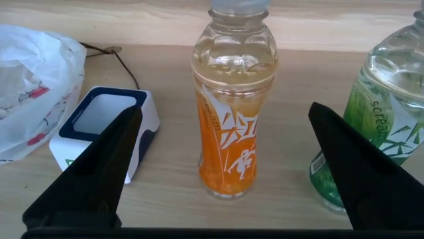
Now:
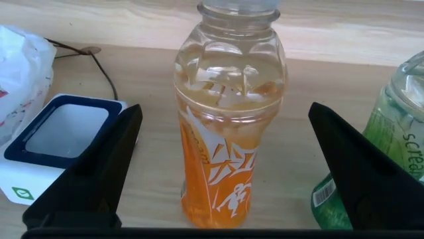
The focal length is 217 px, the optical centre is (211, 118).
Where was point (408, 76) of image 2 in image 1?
[373, 57]
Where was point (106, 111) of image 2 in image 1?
[134, 99]
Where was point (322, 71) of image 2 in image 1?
[328, 60]
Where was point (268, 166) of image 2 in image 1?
[274, 145]
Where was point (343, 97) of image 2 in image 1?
[347, 83]
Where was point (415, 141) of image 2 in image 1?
[378, 107]
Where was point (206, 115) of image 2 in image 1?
[217, 90]
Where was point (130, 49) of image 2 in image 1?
[147, 47]
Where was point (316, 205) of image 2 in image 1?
[313, 172]
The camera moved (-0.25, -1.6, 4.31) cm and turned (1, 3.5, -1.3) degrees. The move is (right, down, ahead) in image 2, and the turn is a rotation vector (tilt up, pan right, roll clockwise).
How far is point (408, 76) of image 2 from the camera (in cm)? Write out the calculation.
Same point in image 1: (373, 57)
Lens distortion: small
Corrected for the turn = (373, 57) rotated by (-1, -3.5, 1.3) degrees = (354, 67)
Parallax in x = 354 - 408 = -54 px
Pixels from centre = 354 - 211 = 143 px
Depth = (focal length * move right - pixels from centre * move ahead) / parallax = (217 * (-0.25) - 143 * 4.31) / (-54) = (-54.25 - 616.33) / (-54) = -670.58 / (-54) = 12.4 cm
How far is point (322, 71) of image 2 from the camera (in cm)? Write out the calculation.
Same point in image 1: (328, 60)
Lens distortion: small
Corrected for the turn = (328, 60) rotated by (-1, -3.5, 1.3) degrees = (312, 68)
Parallax in x = 312 - 322 = -10 px
Pixels from centre = 312 - 211 = 101 px
Depth = (focal length * move right - pixels from centre * move ahead) / parallax = (217 * (-0.25) - 101 * 4.31) / (-10) = (-54.25 - 435.31) / (-10) = -489.56 / (-10) = 49.0 cm
